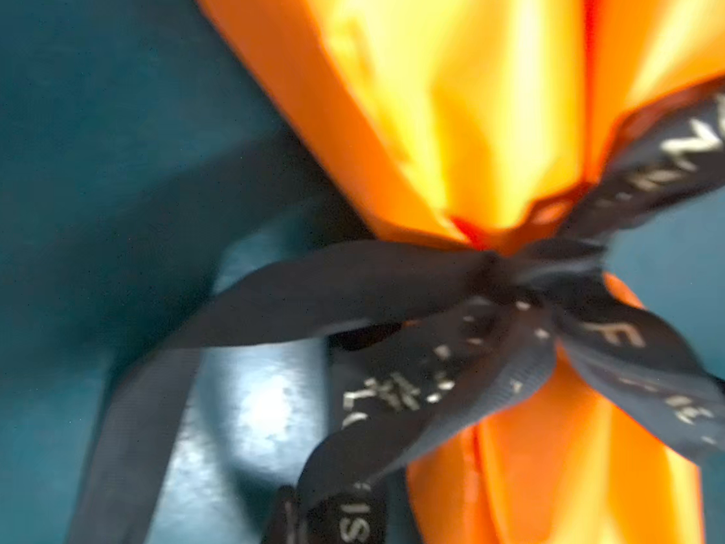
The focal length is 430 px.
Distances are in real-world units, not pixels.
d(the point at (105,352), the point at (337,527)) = 80 millimeters.
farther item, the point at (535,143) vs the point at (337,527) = The point at (337,527).
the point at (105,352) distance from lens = 119 millimeters.
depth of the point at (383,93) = 81 millimeters.
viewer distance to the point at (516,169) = 94 millimeters.
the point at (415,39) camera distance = 80 millimeters.
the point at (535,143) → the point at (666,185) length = 29 millimeters.
